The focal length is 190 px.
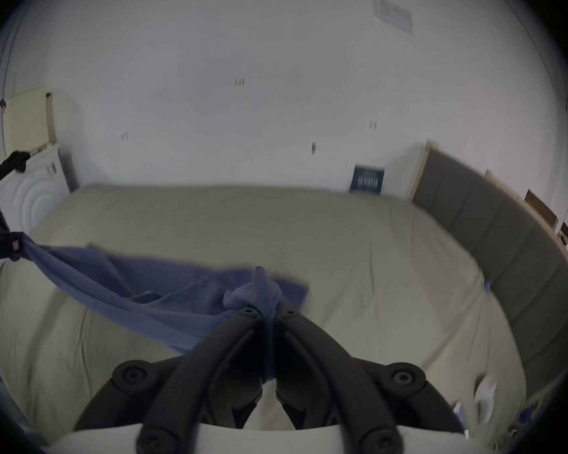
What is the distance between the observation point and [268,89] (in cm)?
59.5

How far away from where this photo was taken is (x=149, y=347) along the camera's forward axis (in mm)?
243

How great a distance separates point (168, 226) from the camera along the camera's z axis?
53.5 cm

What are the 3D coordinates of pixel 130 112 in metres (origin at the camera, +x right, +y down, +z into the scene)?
(-0.705, -0.529, 0.555)

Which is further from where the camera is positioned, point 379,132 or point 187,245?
point 379,132

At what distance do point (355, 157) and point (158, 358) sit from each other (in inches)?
38.11

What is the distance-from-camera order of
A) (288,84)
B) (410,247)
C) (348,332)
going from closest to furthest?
(348,332)
(410,247)
(288,84)

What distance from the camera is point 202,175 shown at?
2.604ft

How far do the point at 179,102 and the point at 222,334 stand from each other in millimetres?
862

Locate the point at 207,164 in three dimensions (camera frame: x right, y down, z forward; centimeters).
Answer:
(-34.5, -28.1, 76.4)

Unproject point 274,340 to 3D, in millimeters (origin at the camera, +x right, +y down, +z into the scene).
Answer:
(-4, 61, 89)

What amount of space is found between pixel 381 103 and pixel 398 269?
2.250 feet

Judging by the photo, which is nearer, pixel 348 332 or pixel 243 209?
pixel 348 332

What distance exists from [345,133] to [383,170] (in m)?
0.284

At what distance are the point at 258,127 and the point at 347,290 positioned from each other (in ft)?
2.203

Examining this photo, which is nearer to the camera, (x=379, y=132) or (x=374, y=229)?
(x=374, y=229)

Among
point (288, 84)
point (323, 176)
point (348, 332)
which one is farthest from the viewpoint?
point (323, 176)

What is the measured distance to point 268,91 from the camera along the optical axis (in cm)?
60.3

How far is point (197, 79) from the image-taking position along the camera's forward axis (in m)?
0.535

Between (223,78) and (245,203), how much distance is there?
51.5cm

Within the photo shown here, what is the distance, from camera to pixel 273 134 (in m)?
0.714

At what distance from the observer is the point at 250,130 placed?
2.281ft

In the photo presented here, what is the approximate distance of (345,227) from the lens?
60.8 cm
